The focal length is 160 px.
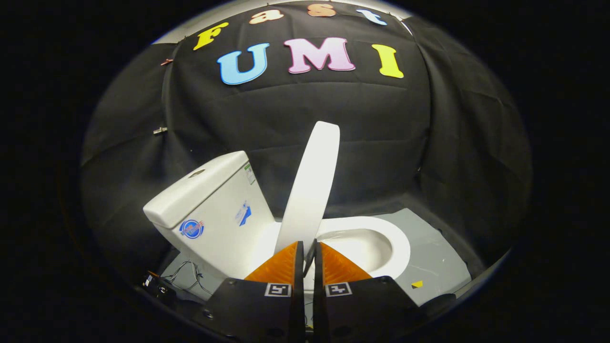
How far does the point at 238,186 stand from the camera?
35.9cm

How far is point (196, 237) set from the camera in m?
0.20

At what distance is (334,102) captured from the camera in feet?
2.16

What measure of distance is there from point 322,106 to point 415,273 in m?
0.94

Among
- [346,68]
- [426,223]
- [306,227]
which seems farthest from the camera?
[426,223]

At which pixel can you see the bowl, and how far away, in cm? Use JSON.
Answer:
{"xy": [395, 238], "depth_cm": 37.1}

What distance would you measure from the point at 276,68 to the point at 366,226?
34.70 inches

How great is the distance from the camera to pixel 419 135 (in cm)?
72.0

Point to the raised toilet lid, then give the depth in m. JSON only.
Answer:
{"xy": [312, 183], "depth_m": 0.142}

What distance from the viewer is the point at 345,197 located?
36.37 inches

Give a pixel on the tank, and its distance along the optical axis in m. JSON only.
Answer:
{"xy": [209, 200], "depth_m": 0.247}

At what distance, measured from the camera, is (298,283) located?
7.2 cm

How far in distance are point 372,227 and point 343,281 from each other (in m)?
0.42

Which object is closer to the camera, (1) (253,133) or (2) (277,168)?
(1) (253,133)

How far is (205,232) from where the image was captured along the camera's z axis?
217mm

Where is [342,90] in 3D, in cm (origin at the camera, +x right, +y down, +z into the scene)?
(15.8, -47.8, 62.6)

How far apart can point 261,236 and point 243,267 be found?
5.54 inches

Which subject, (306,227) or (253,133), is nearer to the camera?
(306,227)

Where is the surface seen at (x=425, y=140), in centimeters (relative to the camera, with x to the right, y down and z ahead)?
(71.1, -26.4, 73.3)

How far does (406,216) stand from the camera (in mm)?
747
